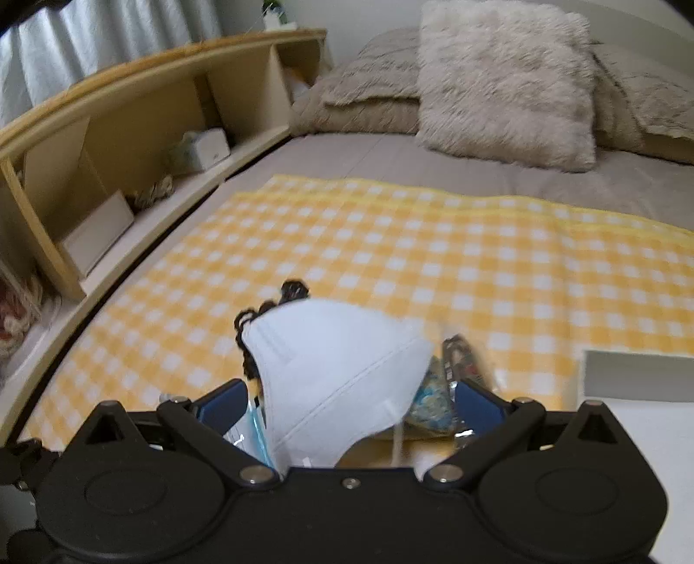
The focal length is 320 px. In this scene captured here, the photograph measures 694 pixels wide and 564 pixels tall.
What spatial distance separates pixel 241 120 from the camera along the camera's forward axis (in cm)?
79.4

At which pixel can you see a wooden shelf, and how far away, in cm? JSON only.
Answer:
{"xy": [130, 143], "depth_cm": 55.0}

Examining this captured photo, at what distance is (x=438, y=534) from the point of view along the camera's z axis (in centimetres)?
4.1

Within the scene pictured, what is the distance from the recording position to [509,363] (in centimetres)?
23.0

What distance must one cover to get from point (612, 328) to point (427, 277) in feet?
0.63

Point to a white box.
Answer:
[637,373]

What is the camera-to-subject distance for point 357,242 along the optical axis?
376 mm

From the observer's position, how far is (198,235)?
440 millimetres

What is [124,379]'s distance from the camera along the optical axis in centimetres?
25.8

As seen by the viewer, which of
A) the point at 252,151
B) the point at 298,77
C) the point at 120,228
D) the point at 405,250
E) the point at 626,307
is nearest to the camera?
the point at 626,307

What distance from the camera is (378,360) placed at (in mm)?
199

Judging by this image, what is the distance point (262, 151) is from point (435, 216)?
486mm

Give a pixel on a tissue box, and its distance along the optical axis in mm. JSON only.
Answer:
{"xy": [204, 149], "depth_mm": 598}

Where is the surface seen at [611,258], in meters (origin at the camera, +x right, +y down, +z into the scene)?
(0.291, -0.049, 0.275)

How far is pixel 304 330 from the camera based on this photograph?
0.21 meters

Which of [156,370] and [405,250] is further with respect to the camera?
[405,250]

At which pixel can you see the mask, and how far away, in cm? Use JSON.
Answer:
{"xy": [342, 368], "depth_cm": 19.5}

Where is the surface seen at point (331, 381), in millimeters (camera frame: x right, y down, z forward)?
(-13, 47, 190)

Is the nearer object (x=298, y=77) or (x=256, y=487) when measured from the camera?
(x=256, y=487)

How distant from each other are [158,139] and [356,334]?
77.4 cm

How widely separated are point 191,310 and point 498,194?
0.43m
